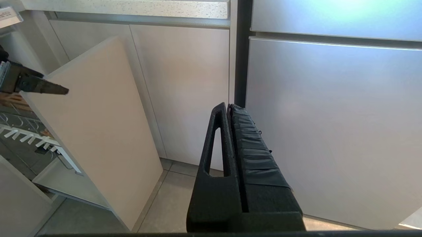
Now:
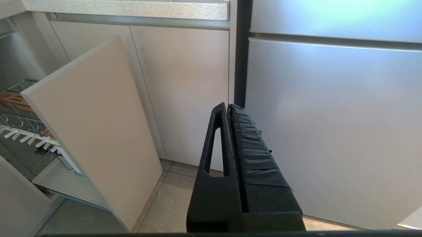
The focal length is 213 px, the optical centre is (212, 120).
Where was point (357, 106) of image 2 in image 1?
[358, 105]
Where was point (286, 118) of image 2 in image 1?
[287, 117]
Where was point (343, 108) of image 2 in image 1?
[344, 107]
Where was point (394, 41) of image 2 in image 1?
[395, 40]
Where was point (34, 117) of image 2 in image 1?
[34, 116]
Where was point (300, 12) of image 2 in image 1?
[301, 11]
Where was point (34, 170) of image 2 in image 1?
[35, 170]
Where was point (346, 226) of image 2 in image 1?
[346, 226]
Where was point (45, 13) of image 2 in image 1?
[45, 12]
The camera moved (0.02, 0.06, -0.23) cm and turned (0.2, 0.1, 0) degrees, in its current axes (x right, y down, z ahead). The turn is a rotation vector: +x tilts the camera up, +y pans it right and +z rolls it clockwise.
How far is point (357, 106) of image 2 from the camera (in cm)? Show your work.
In image 1: (358, 105)
Lens distortion: small
With the camera's turn undone = (358, 105) rotated by (-0.2, -0.1, 0) degrees = (357, 106)
Parallax in x = 357 - 357 = 0 px, too small to triangulate
Estimated depth ~ 50.6 cm
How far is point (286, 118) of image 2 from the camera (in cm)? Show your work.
In image 1: (287, 117)
Lens distortion: small
With the camera's turn undone = (287, 117) rotated by (-0.2, -0.1, 0) degrees = (287, 118)
Parallax in x = 287 - 286 = 1 px, too small to triangulate
Estimated depth ~ 58.7 cm
